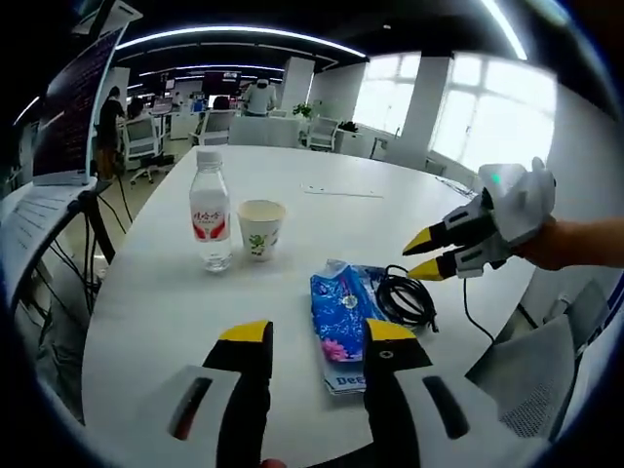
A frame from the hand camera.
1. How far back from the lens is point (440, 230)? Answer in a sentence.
Point (440, 230) has a depth from the camera of 22.2 cm.
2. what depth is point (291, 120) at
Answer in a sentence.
The estimated depth of point (291, 120) from the camera is 112.4 cm.
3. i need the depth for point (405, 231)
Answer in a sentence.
Relative to the camera, point (405, 231) sits at a depth of 51.6 cm.
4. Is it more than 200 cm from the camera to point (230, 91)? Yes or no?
Yes.
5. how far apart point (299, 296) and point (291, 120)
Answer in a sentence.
The estimated distance from point (291, 120) to point (299, 296) is 115.8 cm.
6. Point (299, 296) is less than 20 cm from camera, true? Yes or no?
No.
